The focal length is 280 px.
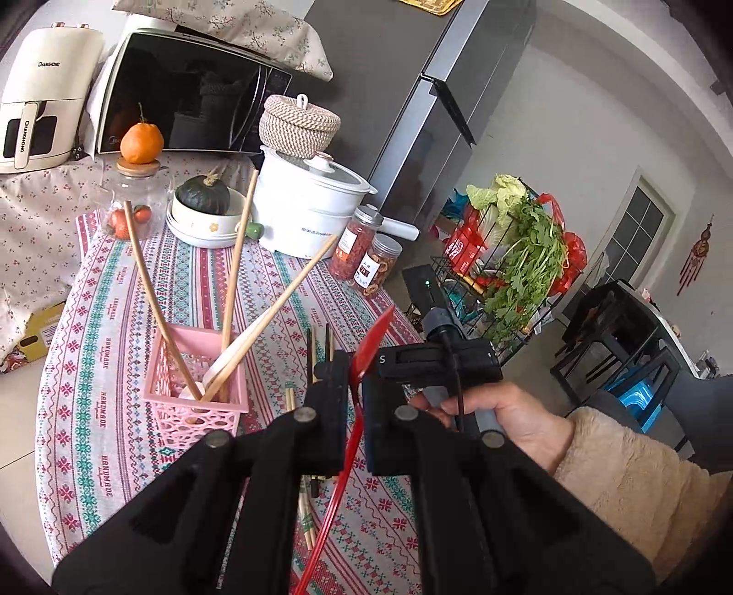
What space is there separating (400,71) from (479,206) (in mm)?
466

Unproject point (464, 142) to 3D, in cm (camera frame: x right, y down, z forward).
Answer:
(48.3, -63.5, 104.3)

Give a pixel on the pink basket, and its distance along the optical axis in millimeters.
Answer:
[197,394], 202 millimeters

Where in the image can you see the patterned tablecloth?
(275, 293)

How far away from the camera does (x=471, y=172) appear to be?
261.3 cm

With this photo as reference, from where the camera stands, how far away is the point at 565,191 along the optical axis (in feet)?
6.961

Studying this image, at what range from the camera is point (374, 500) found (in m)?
0.232

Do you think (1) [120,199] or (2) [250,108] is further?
(2) [250,108]

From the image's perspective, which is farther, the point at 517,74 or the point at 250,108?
the point at 517,74

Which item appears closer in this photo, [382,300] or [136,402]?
[136,402]

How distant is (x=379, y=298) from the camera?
0.585 m

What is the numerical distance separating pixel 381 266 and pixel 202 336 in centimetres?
36.9

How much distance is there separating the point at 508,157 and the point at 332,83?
2433 millimetres

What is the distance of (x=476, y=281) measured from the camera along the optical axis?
0.588 meters

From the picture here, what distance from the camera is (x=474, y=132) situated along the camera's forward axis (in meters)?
1.069

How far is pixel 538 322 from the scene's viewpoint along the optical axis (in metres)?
0.527

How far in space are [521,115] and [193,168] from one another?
9.918ft

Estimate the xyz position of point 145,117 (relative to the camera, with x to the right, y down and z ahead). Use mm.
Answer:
(-407, -335, 359)

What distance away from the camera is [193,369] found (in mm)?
226
